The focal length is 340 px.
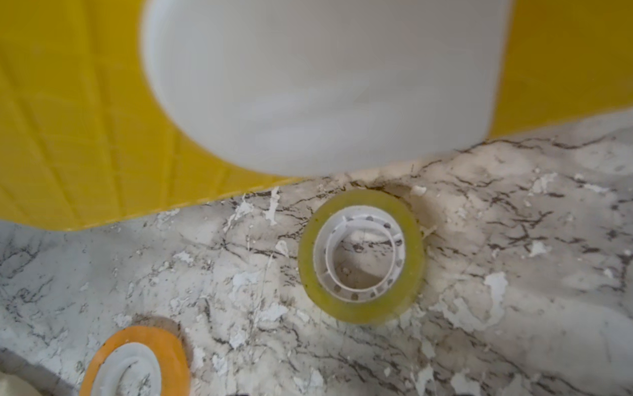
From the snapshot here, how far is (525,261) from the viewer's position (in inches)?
4.68

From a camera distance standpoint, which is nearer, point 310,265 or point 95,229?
point 310,265

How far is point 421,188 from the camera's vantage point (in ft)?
0.469

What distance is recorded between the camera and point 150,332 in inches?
6.20

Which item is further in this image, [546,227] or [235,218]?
[235,218]

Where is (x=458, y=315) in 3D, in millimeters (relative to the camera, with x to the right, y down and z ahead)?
(53, 41, 120)

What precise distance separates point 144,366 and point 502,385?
0.153m

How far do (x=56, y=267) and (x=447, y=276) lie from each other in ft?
0.700

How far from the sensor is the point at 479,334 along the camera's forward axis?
0.115m

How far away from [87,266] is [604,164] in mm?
250

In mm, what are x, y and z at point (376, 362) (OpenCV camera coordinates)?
(23, 59, 124)

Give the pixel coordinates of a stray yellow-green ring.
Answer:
(360, 254)

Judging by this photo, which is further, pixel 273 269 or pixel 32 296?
pixel 32 296

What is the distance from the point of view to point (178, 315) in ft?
0.535

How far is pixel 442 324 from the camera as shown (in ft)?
0.397

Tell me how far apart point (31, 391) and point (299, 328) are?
139 millimetres

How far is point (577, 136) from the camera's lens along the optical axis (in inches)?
5.05

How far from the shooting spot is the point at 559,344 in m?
0.106
